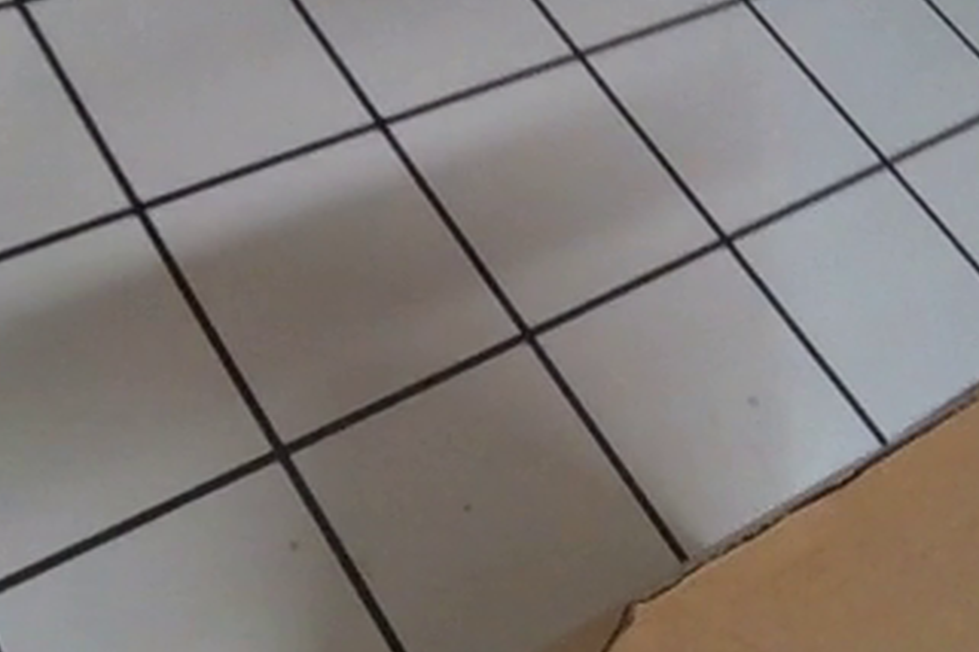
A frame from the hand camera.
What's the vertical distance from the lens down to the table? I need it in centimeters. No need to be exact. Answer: about 35 cm
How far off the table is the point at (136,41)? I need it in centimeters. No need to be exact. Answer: about 0 cm
